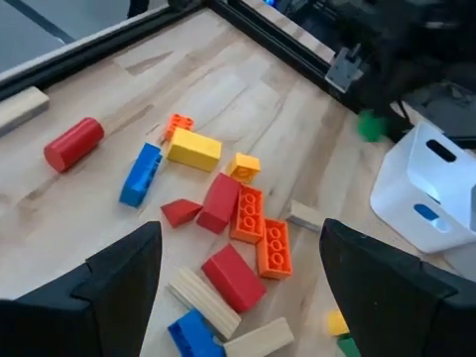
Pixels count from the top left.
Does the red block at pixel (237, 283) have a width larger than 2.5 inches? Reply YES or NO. NO
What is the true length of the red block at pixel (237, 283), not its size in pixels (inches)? 2.4 inches
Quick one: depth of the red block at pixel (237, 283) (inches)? 12.2 inches
